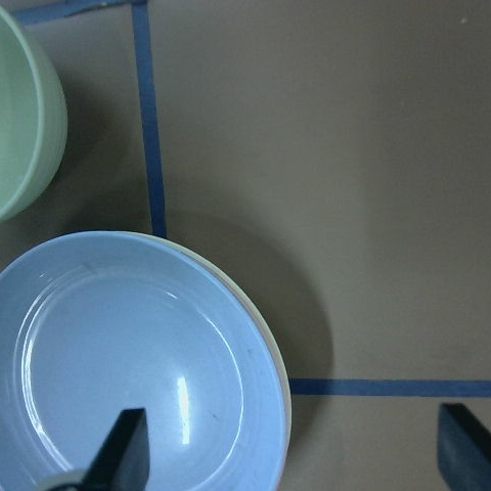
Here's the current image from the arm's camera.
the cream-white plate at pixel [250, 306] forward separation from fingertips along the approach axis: 10.7 centimeters.
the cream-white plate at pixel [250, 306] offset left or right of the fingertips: Left 1.5 centimeters.
